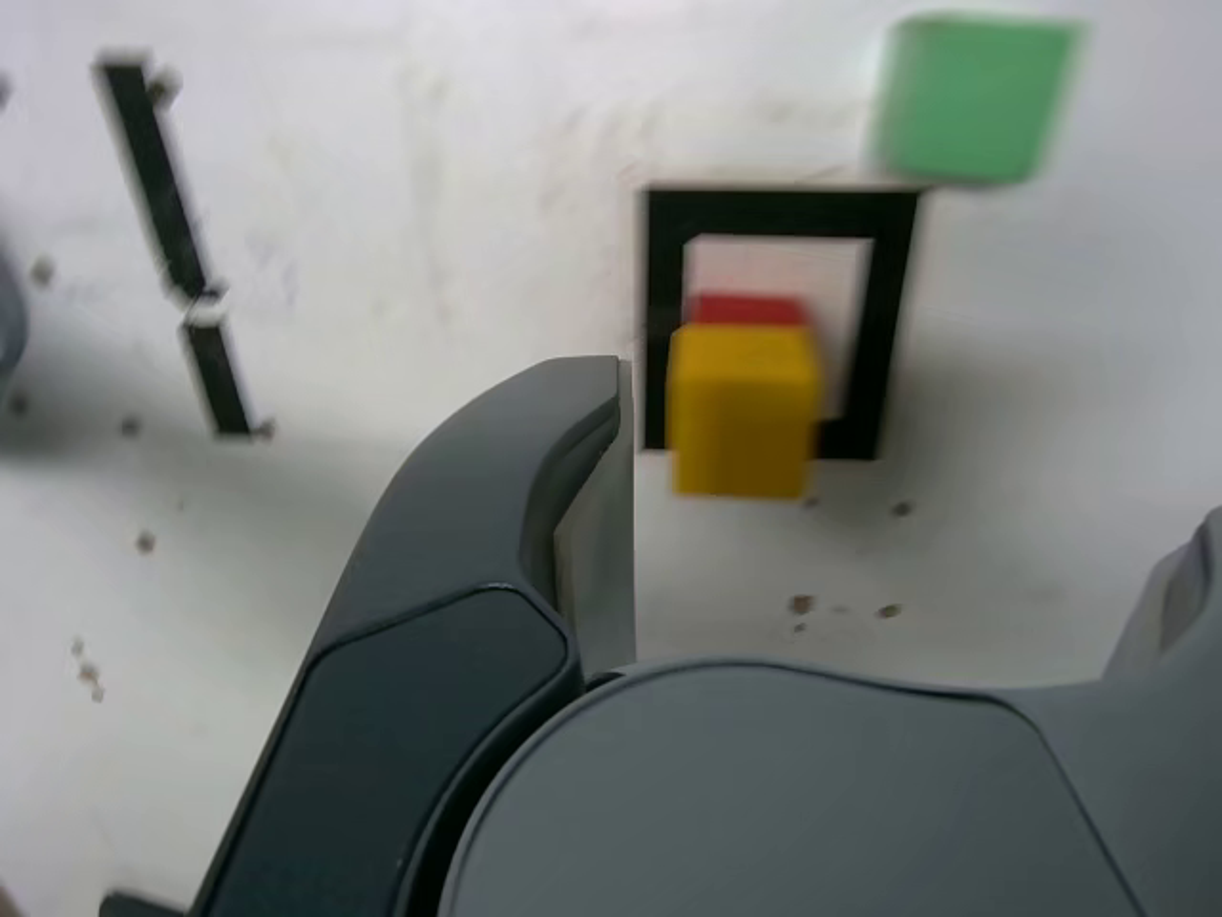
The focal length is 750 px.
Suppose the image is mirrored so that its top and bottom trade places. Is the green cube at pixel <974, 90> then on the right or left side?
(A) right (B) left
A

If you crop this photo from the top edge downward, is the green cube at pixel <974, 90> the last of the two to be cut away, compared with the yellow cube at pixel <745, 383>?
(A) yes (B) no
B

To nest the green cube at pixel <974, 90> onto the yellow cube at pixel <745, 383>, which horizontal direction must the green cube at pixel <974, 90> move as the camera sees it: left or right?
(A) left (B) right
A

